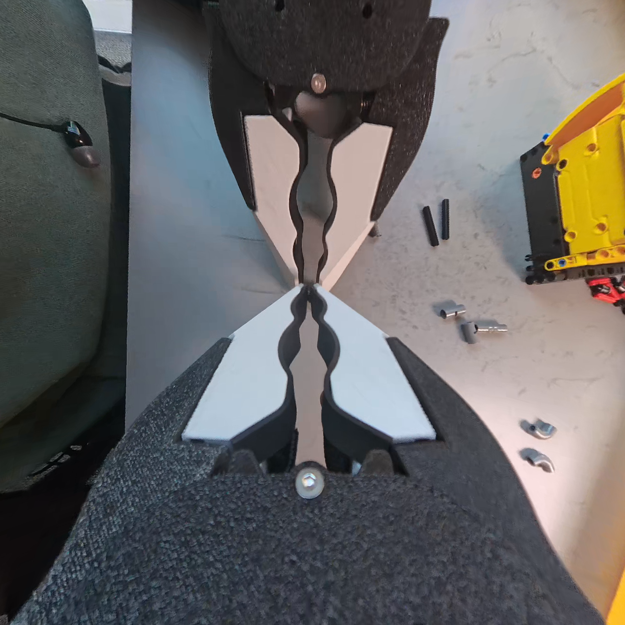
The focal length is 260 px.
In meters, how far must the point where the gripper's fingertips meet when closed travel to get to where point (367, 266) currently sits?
0.07

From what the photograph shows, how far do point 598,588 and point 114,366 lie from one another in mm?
409

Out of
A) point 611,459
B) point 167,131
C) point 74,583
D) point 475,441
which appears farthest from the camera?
point 611,459

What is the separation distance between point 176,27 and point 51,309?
8.40 inches

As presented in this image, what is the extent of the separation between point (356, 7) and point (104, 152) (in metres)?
0.16

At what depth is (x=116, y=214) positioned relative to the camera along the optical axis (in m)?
0.18

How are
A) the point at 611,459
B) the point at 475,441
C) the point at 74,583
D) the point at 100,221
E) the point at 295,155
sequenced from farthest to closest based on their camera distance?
1. the point at 611,459
2. the point at 100,221
3. the point at 295,155
4. the point at 475,441
5. the point at 74,583

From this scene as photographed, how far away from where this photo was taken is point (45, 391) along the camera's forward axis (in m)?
0.16

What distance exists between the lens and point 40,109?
0.13 meters

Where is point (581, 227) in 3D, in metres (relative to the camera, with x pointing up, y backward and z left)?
(0.054, -0.168, -0.173)

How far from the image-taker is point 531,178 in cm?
20.6

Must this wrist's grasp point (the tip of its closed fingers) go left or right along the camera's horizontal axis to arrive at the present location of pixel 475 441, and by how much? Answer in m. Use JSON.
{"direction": "right", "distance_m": 0.039}

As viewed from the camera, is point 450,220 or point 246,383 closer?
point 246,383

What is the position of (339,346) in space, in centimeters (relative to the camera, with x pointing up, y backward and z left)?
(-1.2, -9.2, -0.9)

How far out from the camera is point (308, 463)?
169 millimetres

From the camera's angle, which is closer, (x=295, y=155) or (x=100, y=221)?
(x=295, y=155)

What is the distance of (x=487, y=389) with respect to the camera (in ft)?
0.67

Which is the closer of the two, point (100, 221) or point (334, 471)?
point (100, 221)

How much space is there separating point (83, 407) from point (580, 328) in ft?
1.28

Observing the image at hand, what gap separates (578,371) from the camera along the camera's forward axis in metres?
0.21

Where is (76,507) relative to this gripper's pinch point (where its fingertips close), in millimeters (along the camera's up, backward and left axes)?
(-181, -71, 201)

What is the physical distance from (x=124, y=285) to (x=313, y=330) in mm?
135

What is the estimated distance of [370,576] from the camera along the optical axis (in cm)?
4.1

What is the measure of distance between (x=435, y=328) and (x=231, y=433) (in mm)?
180

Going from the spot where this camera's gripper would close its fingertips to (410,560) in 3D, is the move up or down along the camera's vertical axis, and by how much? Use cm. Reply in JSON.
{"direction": "down", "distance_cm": 5.4}

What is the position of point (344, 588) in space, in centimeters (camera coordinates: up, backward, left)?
(-4.1, -3.9, -0.5)

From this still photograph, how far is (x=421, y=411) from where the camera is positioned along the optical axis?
70 millimetres
